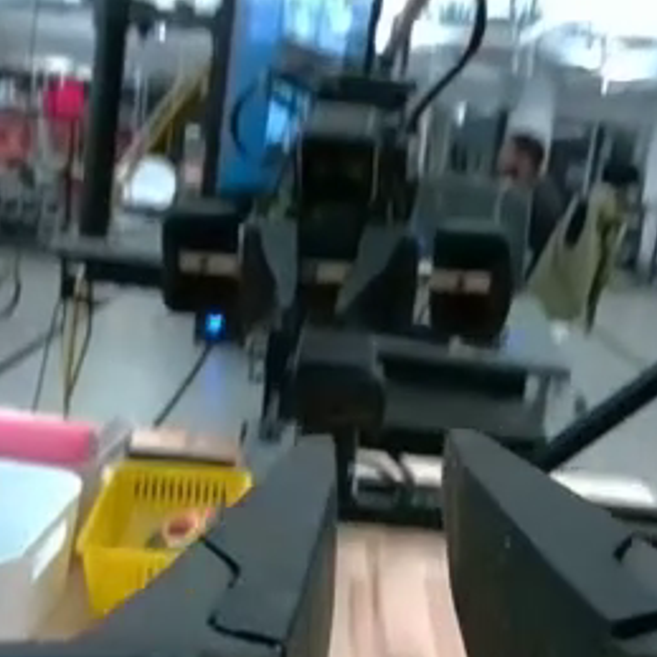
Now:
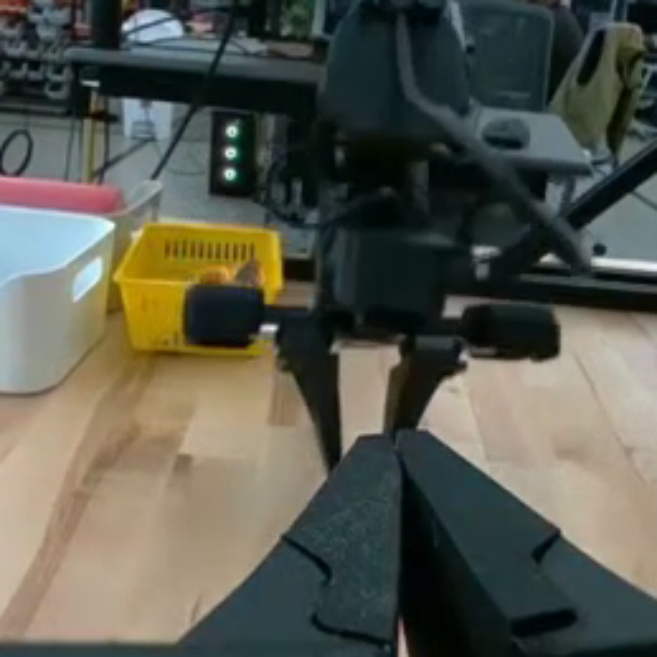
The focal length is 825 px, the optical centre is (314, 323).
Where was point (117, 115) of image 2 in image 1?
[101, 297]
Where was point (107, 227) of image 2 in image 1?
[74, 486]
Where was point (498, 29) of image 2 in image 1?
[478, 204]
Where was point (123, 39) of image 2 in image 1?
[110, 226]
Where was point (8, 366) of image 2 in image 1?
out of view
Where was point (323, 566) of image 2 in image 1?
on the gripper
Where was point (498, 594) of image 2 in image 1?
on the gripper
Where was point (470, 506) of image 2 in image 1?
on the gripper
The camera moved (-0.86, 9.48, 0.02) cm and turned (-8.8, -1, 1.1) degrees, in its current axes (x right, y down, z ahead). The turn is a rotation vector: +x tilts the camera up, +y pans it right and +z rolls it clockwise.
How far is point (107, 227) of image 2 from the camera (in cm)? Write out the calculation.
Same point in image 1: (74, 486)
Lens distortion: small
With the camera's turn undone = (74, 486) rotated by (8.8, 1, -1.1) degrees = (96, 361)
Disparity in y = 361 - 227 = 134 px
Pixels from centre = 361 - 323 = 38 px
Depth = (focal length * move down - pixels from centre * move ahead) / disparity = (825 * 9.48 - 38 * 0.02) / 134 = (7821 - 0.76) / 134 = 7820.24 / 134 = 58.4 cm
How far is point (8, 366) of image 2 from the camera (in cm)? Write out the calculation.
Same point in image 1: out of view, so can't triangulate
Estimated depth ≈ 49.2 cm
